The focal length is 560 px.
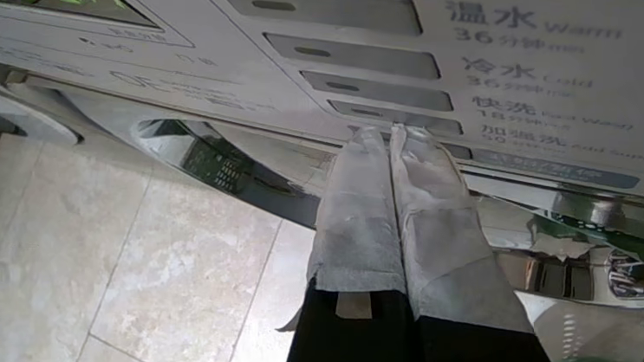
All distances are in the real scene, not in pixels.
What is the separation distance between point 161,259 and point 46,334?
331 mm

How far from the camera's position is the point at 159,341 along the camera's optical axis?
1.166 m

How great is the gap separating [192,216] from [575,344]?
0.775 m

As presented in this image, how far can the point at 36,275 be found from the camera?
1.316 meters

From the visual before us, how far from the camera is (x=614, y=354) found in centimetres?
87.7

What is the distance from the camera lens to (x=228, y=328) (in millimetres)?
1118

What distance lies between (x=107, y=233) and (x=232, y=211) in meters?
0.318

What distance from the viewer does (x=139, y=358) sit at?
3.850ft

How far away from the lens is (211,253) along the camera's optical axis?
1.169 m

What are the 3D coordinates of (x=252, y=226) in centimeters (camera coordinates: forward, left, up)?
(114.8, 14.2, -9.1)

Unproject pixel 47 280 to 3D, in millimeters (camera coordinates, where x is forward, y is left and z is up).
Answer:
(1303, 630, -226)

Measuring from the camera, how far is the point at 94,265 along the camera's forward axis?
1266 mm

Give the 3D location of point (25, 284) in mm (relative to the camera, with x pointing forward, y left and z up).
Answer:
(1324, 690, -240)

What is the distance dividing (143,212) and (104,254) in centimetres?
12.9

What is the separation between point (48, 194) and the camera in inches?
53.49

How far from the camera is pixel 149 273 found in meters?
1.211
